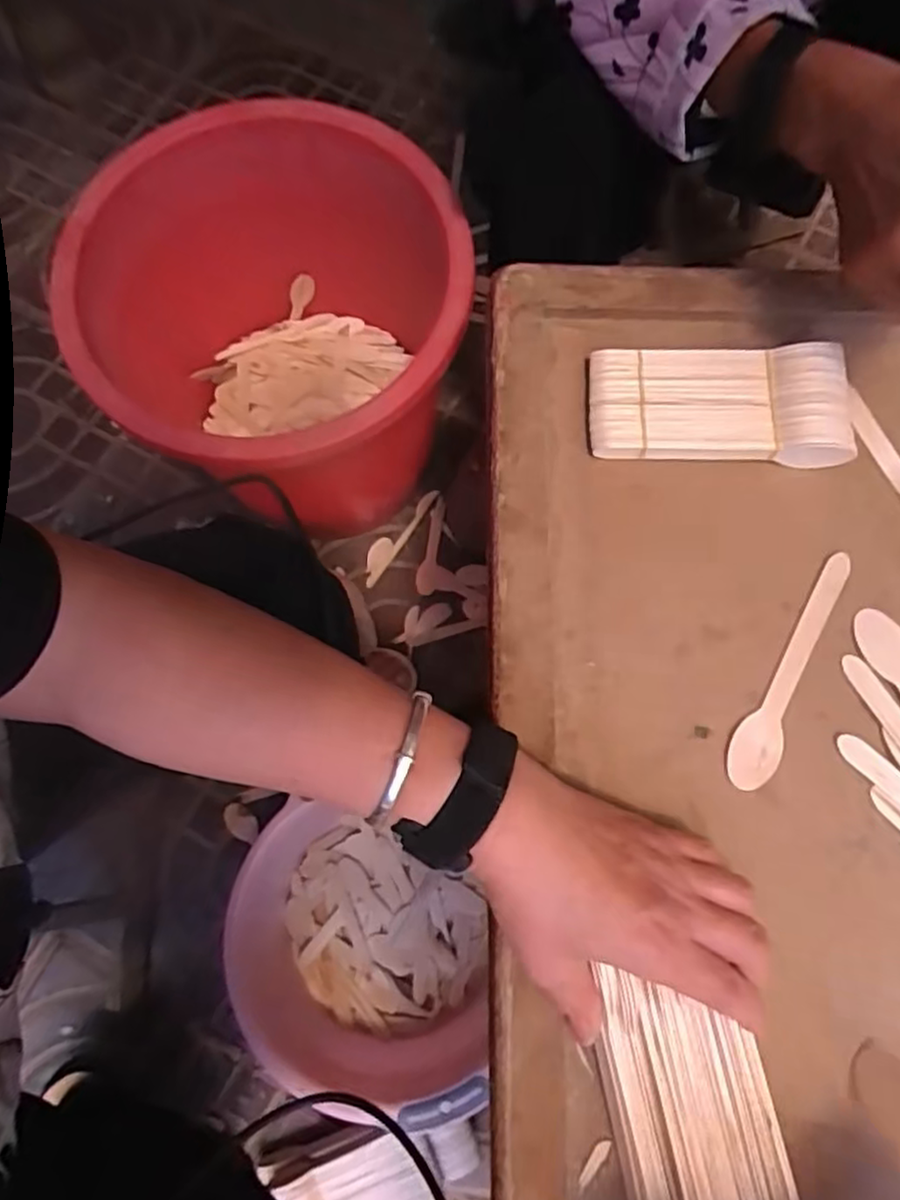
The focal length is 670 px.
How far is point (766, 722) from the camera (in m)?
0.391
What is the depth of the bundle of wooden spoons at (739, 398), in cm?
42.0
